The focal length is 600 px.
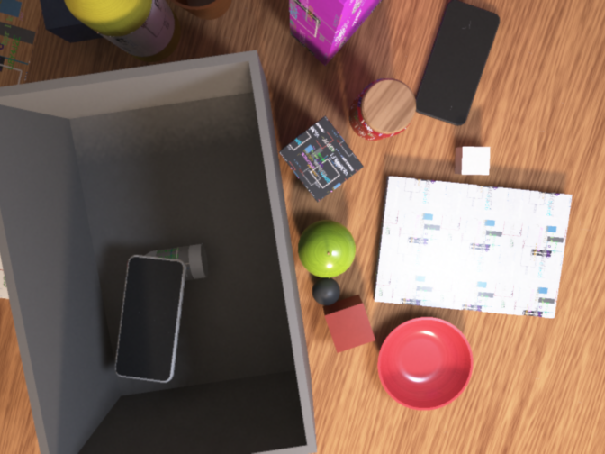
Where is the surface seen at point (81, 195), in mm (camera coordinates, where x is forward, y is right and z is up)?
(754, -277, 39)

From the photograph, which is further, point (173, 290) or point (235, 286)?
point (235, 286)

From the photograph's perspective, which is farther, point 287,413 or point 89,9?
point 287,413

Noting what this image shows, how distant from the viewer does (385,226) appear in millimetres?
755

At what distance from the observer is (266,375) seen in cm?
78.6

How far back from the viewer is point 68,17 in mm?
670

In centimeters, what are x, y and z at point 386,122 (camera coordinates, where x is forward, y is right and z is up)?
(62.9, 8.9, 11.0)

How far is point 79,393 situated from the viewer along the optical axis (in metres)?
0.66

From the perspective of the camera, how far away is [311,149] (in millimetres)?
644

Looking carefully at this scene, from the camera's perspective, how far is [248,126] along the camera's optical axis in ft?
2.48

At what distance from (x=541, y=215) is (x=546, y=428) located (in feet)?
0.96

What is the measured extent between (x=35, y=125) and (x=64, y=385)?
278 millimetres

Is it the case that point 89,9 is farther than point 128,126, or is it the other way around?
point 128,126

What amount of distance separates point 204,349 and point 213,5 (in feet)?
1.39

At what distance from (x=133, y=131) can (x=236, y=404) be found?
1.175 ft

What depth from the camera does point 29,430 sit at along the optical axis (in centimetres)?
79.6

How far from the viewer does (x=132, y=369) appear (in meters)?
0.72
